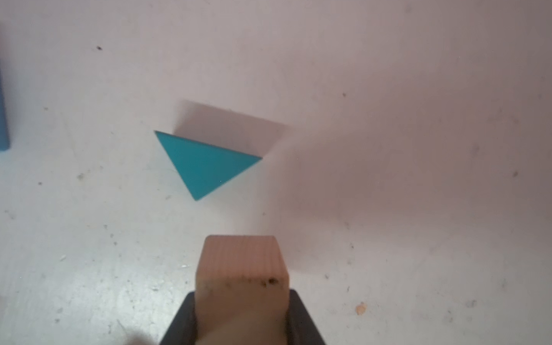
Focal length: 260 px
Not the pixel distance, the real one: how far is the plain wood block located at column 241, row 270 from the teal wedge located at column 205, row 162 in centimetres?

~6.1 centimetres

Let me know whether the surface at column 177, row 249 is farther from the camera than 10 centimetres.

yes

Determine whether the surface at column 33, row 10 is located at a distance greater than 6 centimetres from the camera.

yes

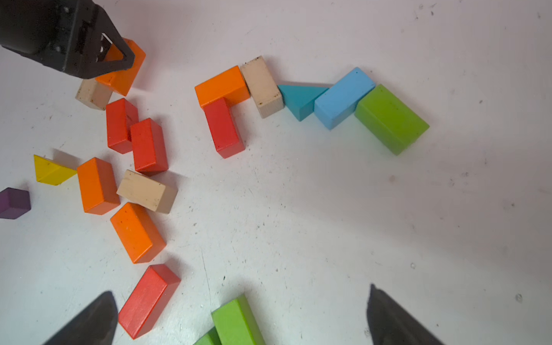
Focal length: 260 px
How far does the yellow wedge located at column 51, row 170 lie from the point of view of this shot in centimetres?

30.4 centimetres.

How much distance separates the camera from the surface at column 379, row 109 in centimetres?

Its depth is about 27.3 centimetres.

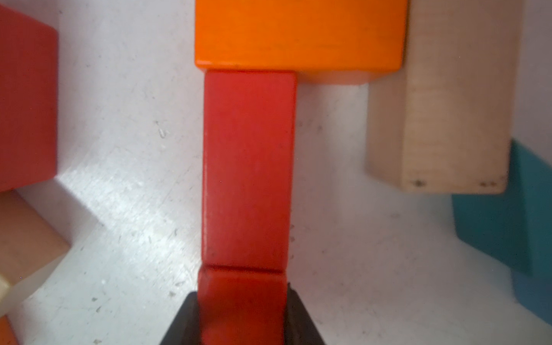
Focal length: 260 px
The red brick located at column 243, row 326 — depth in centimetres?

Its depth is about 8.3 centimetres.

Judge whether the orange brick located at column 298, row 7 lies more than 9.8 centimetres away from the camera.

no

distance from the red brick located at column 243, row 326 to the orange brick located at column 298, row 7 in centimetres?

approx 9.1 centimetres

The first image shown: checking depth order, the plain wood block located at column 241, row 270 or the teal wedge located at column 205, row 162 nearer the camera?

The closer one is the plain wood block.

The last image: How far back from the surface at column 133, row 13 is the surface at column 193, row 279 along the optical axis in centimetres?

By about 2.2 centimetres.

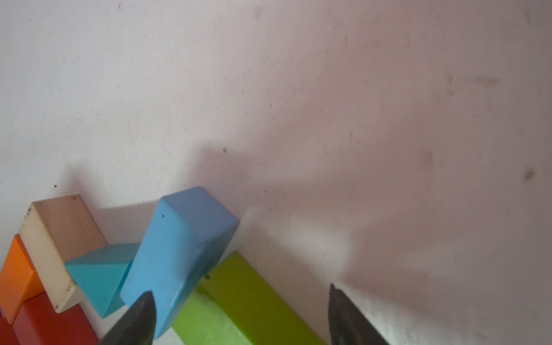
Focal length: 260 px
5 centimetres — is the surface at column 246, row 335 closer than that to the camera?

no

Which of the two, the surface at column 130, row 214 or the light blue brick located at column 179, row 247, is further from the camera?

Farther: the surface at column 130, row 214

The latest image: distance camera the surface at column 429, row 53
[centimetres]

Depth: 9.6 centimetres.

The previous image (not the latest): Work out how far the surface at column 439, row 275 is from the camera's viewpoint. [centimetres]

It's 12.4 centimetres away.

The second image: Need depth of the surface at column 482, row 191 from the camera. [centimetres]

It's about 27.8 centimetres away.

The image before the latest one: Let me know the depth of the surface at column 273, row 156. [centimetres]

Its depth is about 8.0 centimetres.

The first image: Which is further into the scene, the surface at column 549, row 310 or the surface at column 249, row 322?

The surface at column 549, row 310 is farther.

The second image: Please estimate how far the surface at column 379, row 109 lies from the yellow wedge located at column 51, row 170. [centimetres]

The distance is about 40.0 centimetres.

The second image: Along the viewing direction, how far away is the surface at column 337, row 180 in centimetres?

Roughly 29.3 centimetres from the viewpoint.

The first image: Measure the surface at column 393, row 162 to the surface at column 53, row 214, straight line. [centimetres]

Straight line: 21.3 centimetres.

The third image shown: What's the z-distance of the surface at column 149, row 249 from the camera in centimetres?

11.2 centimetres.

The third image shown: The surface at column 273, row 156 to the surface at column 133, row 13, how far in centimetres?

They're about 7.8 centimetres apart.

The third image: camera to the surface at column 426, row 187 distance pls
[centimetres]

It's 8.3 centimetres away.

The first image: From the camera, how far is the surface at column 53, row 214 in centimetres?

Roughly 14.8 centimetres from the viewpoint.

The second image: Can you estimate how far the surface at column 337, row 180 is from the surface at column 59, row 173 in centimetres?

Looks like 35.4 centimetres.

